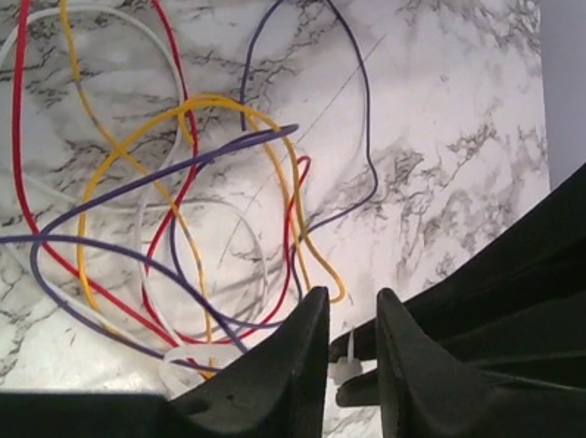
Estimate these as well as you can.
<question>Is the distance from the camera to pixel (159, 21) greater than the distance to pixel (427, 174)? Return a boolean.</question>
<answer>False</answer>
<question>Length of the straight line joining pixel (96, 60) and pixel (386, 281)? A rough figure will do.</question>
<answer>215 mm.</answer>
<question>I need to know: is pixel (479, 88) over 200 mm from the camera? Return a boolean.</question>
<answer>True</answer>
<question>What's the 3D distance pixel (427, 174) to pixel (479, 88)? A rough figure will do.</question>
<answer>118 mm.</answer>
